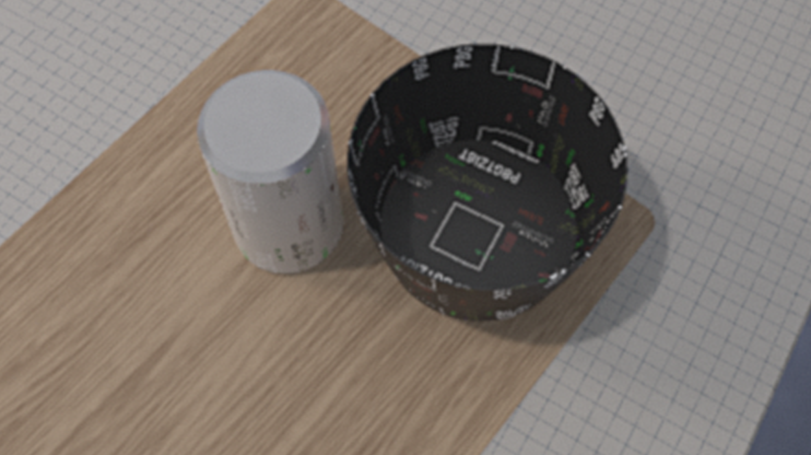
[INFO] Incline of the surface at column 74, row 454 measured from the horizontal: 0°
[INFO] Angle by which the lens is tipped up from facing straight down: 25°
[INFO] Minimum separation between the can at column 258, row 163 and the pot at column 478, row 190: 0.007 m
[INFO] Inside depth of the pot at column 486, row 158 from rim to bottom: 0.082 m
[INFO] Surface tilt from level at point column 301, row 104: 0°
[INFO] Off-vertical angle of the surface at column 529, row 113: 11°
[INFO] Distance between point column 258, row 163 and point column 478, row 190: 0.167 m
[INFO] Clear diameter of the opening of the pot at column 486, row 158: 0.144 m
